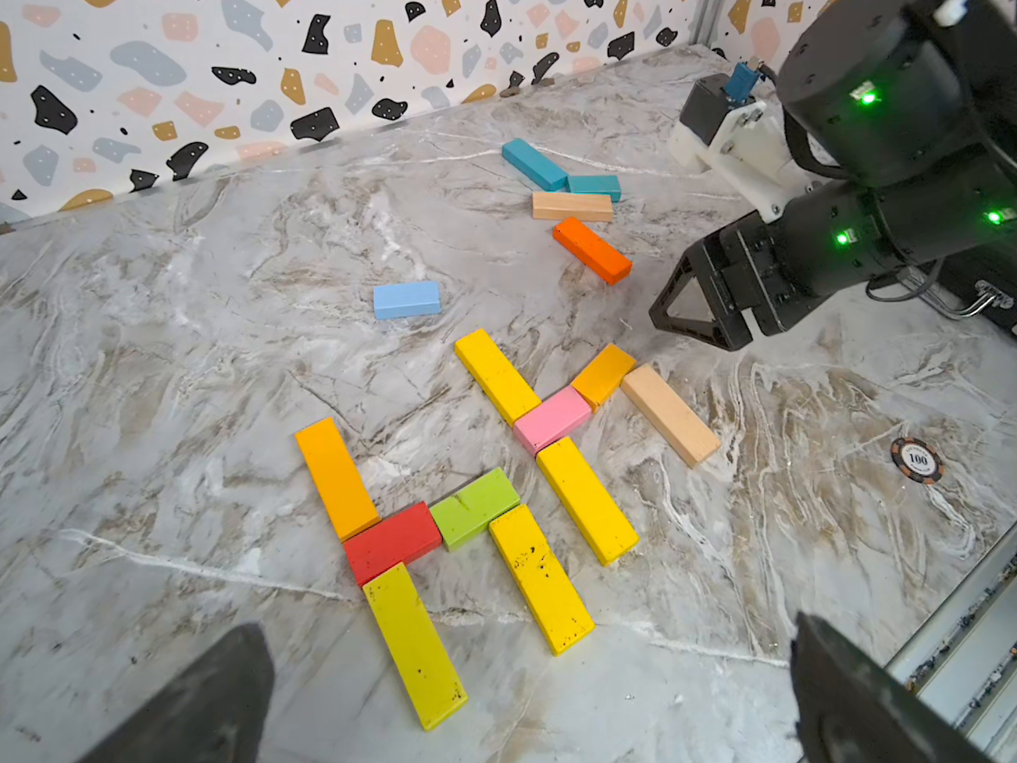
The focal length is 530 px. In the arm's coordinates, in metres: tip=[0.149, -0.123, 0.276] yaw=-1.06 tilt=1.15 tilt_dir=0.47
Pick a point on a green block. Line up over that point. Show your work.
Green block: pixel (462, 514)
Spot straight below the gripper: (488, 752)
Offset right in the image ≈ -0.026 m
Offset up in the image ≈ 0.128 m
Image right, in the arm's axes = (cos(yaw), sin(yaw)) = (cos(-1.06), sin(-1.06)) = (0.489, -0.872)
Image up, in the arm's axes = (-sin(yaw), cos(yaw)) = (0.872, 0.489)
Move = offset right · image right + offset up · image up = -0.026 · (0.489, -0.872) + 0.128 · (0.872, 0.489) = (0.099, 0.085) m
Target = tip + move = (0.149, -0.123) + (0.099, 0.085) = (0.248, -0.038) m
Length of the move = √(0.099² + 0.085²) = 0.130 m
Already lined up (within 0.02 m)? 0.130 ≥ 0.02, so no
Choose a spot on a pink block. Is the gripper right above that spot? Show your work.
Pink block: pixel (550, 422)
Spot straight below the gripper: (488, 752)
Offset right in the image ≈ 0.038 m
Offset up in the image ≈ 0.197 m
Image right, in the arm's axes = (cos(yaw), sin(yaw)) = (cos(-1.06), sin(-1.06)) = (0.489, -0.872)
Image up, in the arm's axes = (-sin(yaw), cos(yaw)) = (0.872, 0.489)
Move = offset right · image right + offset up · image up = 0.038 · (0.489, -0.872) + 0.197 · (0.872, 0.489) = (0.190, 0.063) m
Target = tip + move = (0.149, -0.123) + (0.190, 0.063) = (0.339, -0.060) m
Length of the move = √(0.190² + 0.063²) = 0.200 m
Lined up (within 0.02 m)? 0.200 ≥ 0.02, so no
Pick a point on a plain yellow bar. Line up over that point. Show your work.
Plain yellow bar: pixel (608, 530)
Spot straight below the gripper: (488, 752)
Offset right in the image ≈ 0.078 m
Offset up in the image ≈ 0.118 m
Image right, in the arm's axes = (cos(yaw), sin(yaw)) = (cos(-1.06), sin(-1.06)) = (0.489, -0.872)
Image up, in the arm's axes = (-sin(yaw), cos(yaw)) = (0.872, 0.489)
Move = offset right · image right + offset up · image up = 0.078 · (0.489, -0.872) + 0.118 · (0.872, 0.489) = (0.141, -0.010) m
Target = tip + move = (0.149, -0.123) + (0.141, -0.010) = (0.290, -0.133) m
Length of the move = √(0.141² + (-0.010)²) = 0.141 m
Already lined up (within 0.02 m)? 0.141 ≥ 0.02, so no
